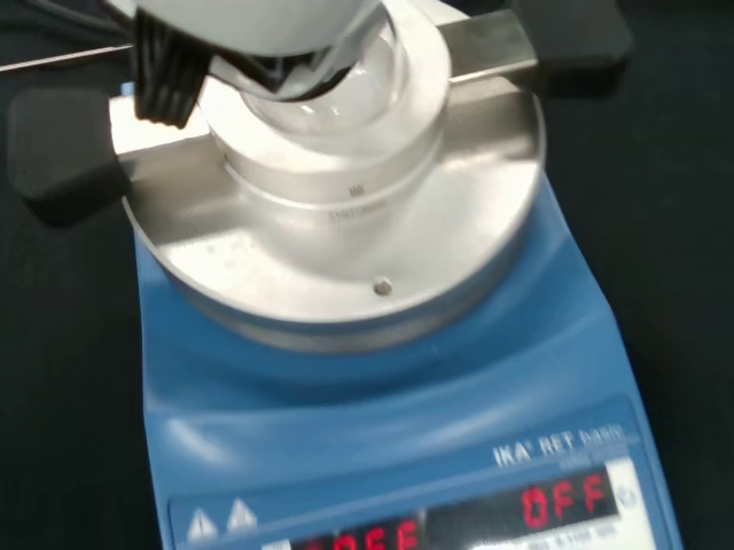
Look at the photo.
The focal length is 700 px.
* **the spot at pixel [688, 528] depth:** 10.5 inches
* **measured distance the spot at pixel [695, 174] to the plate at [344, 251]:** 8.2 inches
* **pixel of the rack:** Not in frame
